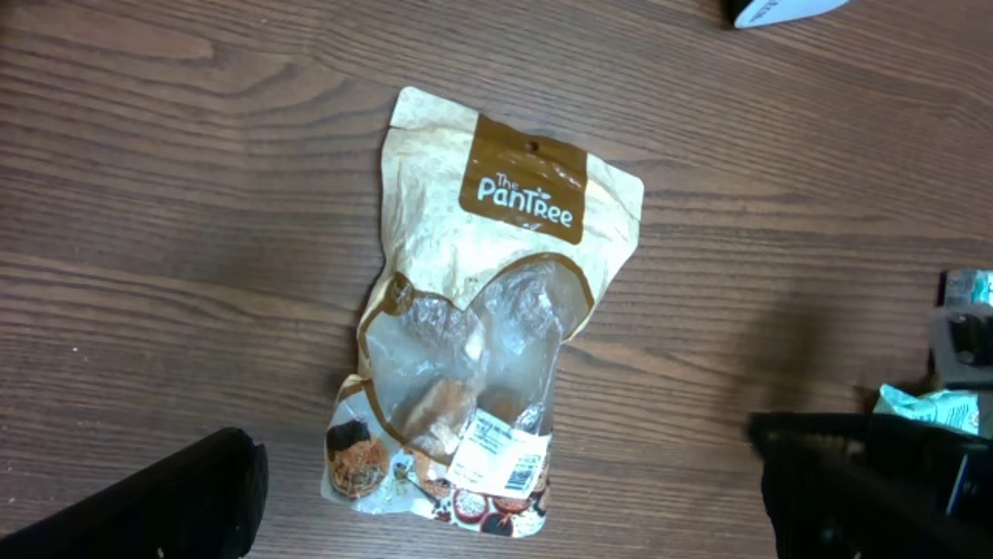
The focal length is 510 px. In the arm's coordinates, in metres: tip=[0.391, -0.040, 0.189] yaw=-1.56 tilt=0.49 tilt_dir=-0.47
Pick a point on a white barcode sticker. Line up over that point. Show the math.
White barcode sticker: pixel (498, 460)
Spot straight below the gripper: (416, 336)
Offset right in the image: about 0.042 m
Offset up in the image: about -0.065 m
Image right, in the arm's axes = (cos(yaw), sin(yaw)) = (cos(-1.56), sin(-1.56)) = (0.011, -1.000)
Image up, in the arm's axes = (-sin(yaw), cos(yaw)) = (1.000, 0.011)
Move = offset right * image right + offset up * image up = 0.042 * (0.011, -1.000) + (-0.065) * (1.000, 0.011) = (-0.065, -0.043) m
Goal = tip + move = (0.391, -0.040) + (-0.065, -0.043) = (0.326, -0.083) m
Length of the move = sqrt((-0.065)^2 + (-0.043)^2) = 0.078 m
Lined up before moving (within 0.02 m)? 0.078 >= 0.02, so no
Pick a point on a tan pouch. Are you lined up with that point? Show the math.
Tan pouch: pixel (512, 211)
Spot straight below the gripper: (416, 336)
Offset right in the image: about 0.049 m
Offset up in the image: about 0.064 m
Image right, in the arm's axes = (cos(yaw), sin(yaw)) = (cos(-1.56), sin(-1.56)) = (0.011, -1.000)
Image up, in the arm's axes = (-sin(yaw), cos(yaw)) = (1.000, 0.011)
Move = offset right * image right + offset up * image up = 0.049 * (0.011, -1.000) + 0.064 * (1.000, 0.011) = (0.065, -0.048) m
Goal = tip + move = (0.391, -0.040) + (0.065, -0.048) = (0.456, -0.088) m
Length of the move = sqrt(0.065^2 + (-0.048)^2) = 0.081 m
Lined up (within 0.02 m)? 0.081 >= 0.02, so no
